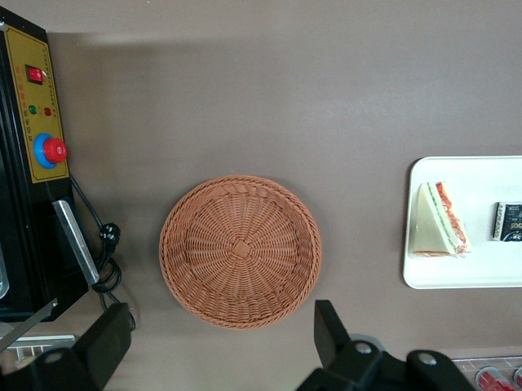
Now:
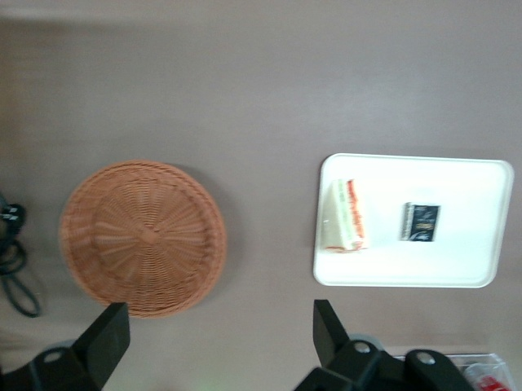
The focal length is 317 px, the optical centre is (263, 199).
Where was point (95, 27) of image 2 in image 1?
[185, 46]
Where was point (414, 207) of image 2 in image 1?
[506, 206]
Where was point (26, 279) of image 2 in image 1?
[121, 295]
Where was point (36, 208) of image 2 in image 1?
[129, 226]
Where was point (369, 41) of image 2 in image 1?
[457, 41]
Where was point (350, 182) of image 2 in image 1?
[439, 184]
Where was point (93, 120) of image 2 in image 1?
[183, 137]
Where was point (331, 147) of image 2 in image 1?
[419, 151]
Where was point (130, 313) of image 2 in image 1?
[228, 325]
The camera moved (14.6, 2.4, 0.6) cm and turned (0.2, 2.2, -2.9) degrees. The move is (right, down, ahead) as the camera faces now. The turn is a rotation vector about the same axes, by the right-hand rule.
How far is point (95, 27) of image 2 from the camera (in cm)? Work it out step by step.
Match in image 1: (185, 46)
Lens distortion: small
Corrected for the turn = (185, 46) rotated by (-0.2, -2.2, 2.9) degrees = (180, 42)
Parallax in x = 180 - 95 = 85 px
Pixels from centre = 180 - 263 = -83 px
Depth = (focal length * move right - pixels from centre * move ahead) / parallax = (317 * 14.6 - (-83) * 0.6) / 85 = (4628.2 - (-49.8)) / 85 = 4678 / 85 = 55.0 cm
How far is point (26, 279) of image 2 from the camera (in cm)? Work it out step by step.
Match in image 1: (121, 295)
Lens distortion: small
Corrected for the turn = (121, 295) rotated by (-0.2, -2.2, 2.9) degrees = (101, 290)
Parallax in x = 101 - 26 = 75 px
Pixels from centre = 101 - 263 = -162 px
Depth = (focal length * move right - pixels from centre * move ahead) / parallax = (317 * 14.6 - (-162) * 0.6) / 75 = (4628.2 - (-97.2)) / 75 = 4725.4 / 75 = 63.0 cm
